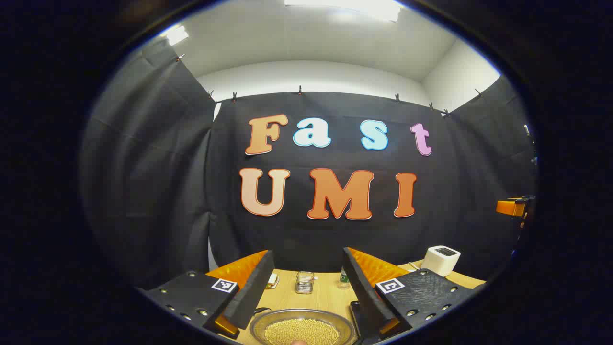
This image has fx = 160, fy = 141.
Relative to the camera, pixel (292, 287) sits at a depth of 0.540 meters.
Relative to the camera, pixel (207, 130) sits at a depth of 0.879 meters.
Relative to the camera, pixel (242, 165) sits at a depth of 0.902 meters.
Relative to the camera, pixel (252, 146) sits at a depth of 0.904 meters.
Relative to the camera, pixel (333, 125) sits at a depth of 0.863 meters.
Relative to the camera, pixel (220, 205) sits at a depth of 0.860 meters.
